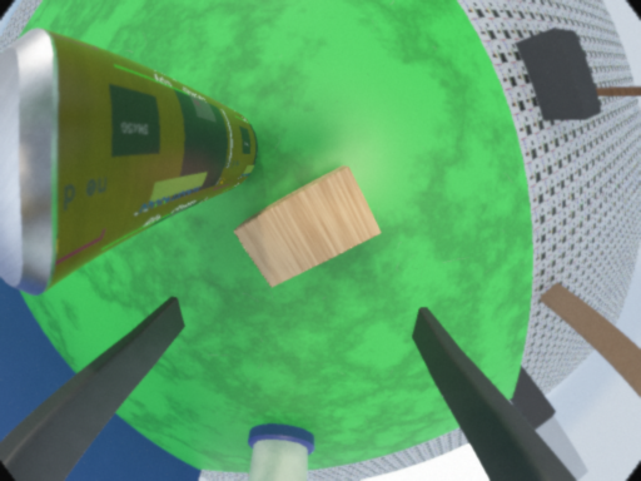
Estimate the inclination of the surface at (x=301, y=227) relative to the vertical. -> 90°
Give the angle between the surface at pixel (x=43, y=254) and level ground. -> 45°
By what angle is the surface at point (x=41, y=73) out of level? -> 45°
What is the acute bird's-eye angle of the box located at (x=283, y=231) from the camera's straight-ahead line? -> 66°
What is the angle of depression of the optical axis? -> 71°
